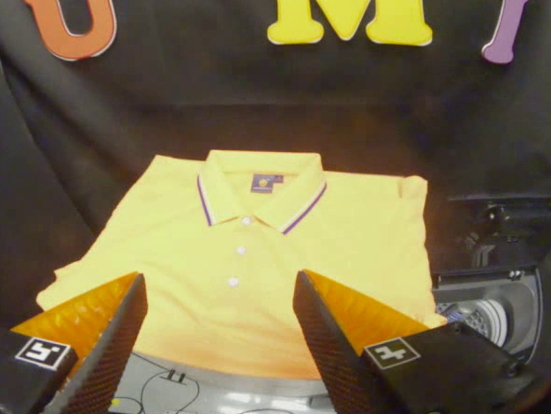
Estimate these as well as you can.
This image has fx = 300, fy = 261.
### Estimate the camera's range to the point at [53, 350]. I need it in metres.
0.063

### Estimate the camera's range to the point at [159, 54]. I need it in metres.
0.560

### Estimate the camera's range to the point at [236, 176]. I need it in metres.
0.357

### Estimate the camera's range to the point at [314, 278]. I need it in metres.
0.147

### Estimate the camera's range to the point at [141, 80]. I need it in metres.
0.615

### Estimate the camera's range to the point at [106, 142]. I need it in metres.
0.767

